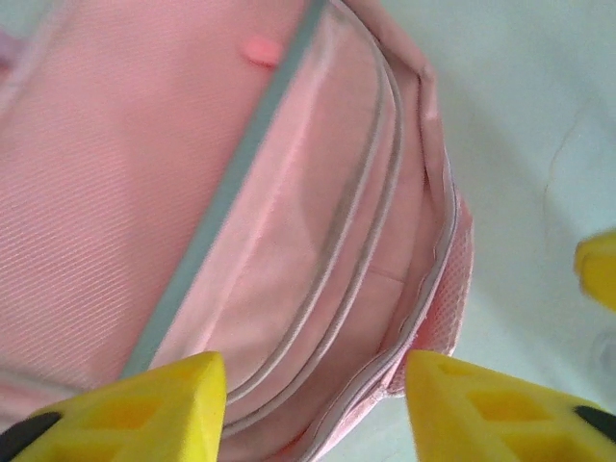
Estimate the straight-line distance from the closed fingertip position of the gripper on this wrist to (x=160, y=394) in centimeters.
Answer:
3.7

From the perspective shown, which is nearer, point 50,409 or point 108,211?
point 50,409

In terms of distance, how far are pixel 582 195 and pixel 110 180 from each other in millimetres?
395

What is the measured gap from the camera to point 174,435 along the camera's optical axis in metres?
0.06

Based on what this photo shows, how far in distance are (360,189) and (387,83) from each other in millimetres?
62

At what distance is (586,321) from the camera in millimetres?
325

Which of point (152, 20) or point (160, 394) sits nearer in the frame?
point (160, 394)

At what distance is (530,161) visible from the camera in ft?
1.13

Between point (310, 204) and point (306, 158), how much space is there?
0.89 inches

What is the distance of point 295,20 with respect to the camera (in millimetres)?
197

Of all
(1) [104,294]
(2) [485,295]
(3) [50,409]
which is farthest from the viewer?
(2) [485,295]

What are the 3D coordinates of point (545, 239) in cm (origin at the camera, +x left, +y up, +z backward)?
(-20.8, -0.9, -33.0)

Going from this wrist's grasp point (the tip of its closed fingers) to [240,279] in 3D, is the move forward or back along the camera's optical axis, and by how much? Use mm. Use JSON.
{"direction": "forward", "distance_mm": 74}

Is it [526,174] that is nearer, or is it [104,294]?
[104,294]

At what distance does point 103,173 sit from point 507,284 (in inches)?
11.78

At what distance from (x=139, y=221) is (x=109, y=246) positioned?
16 millimetres

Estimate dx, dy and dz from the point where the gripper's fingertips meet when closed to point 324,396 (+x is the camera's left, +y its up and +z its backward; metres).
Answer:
(-0.006, -0.050, -0.097)

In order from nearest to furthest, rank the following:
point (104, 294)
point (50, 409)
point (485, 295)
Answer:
point (50, 409) < point (104, 294) < point (485, 295)

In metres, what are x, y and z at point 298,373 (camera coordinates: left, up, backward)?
(0.005, -0.071, -0.184)

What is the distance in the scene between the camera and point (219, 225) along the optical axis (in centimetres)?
16.6

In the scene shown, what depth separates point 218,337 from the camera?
165 mm

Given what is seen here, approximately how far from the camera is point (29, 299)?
148 mm

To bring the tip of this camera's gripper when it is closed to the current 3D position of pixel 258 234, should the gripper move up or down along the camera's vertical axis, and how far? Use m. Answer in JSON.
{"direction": "up", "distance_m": 0.032}

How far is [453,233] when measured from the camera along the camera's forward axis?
0.684ft

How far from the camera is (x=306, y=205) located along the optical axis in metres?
0.18

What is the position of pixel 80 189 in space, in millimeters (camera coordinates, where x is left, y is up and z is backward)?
(98, 17, -160)

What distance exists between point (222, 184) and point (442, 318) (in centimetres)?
13.6
